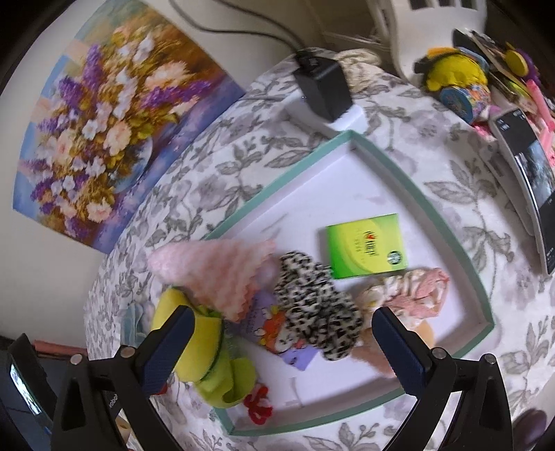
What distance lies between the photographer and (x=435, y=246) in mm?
155

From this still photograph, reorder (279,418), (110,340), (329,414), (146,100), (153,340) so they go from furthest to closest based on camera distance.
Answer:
(110,340)
(146,100)
(279,418)
(329,414)
(153,340)

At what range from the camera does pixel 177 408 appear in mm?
251

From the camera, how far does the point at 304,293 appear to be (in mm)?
169

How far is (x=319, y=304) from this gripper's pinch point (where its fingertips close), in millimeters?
49

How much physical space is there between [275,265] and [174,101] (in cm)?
36.6

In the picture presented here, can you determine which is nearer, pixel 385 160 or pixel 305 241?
pixel 385 160

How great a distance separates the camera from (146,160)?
0.370 meters

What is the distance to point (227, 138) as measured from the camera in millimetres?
328

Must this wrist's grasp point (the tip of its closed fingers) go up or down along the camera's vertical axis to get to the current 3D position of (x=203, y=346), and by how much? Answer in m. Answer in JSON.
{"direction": "down", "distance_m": 0.058}

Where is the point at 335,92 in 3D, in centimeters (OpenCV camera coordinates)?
(5.4, -15.1, 16.8)

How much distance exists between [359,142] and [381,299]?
0.517 feet

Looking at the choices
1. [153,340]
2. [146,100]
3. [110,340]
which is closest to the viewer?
[153,340]

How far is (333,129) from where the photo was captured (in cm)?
20.7

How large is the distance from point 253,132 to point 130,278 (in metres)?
0.376

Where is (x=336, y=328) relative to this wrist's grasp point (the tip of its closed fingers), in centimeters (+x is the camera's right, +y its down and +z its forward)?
(3.9, 2.5, 1.4)

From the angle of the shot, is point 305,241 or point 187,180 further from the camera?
point 187,180

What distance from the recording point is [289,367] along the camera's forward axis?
19.2cm

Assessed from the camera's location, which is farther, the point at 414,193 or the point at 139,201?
the point at 139,201

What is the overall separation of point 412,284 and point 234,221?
0.639ft

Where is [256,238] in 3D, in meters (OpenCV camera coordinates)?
(-0.029, -0.007, 0.246)

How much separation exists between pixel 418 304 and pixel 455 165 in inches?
6.16

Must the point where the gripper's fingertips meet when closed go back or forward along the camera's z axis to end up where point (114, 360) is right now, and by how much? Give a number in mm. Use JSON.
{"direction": "back", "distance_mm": 76}

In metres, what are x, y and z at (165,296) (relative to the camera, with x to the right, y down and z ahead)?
(-0.134, 0.061, 0.216)

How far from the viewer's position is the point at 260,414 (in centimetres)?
17.1

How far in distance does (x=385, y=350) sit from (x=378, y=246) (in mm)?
93

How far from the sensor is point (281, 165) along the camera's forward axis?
0.259 m
